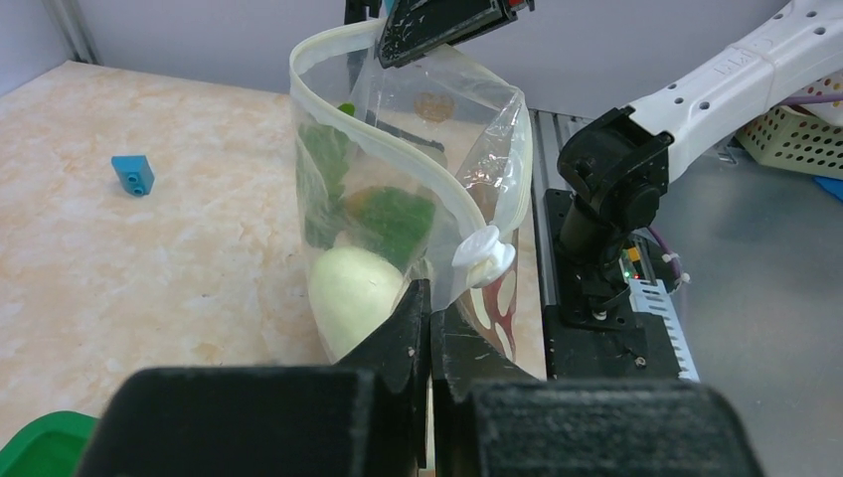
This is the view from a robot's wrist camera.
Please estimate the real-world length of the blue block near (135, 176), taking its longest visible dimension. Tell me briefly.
The span of the blue block near (135, 176) along its longest direction is 44 millimeters.
